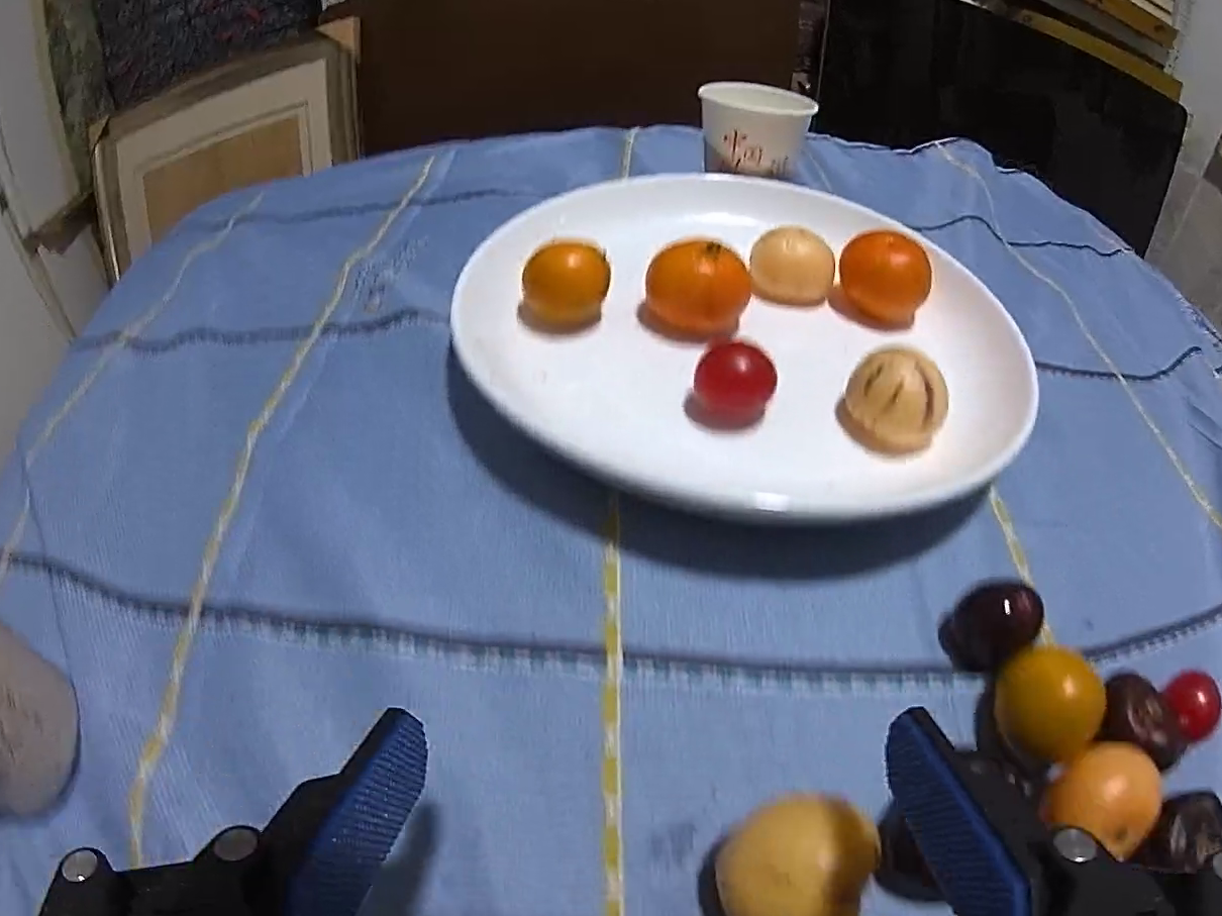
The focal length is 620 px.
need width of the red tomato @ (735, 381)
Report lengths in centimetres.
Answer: Approximately 3.0 cm
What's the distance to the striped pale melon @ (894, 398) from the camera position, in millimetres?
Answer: Approximately 210 mm
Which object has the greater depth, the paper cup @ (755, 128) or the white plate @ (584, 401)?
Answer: The paper cup
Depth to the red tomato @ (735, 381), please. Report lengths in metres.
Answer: Approximately 0.216 m
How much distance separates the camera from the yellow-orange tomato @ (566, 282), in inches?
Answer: Approximately 9.6 in
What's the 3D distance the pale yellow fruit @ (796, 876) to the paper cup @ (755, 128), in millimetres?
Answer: Approximately 363 mm
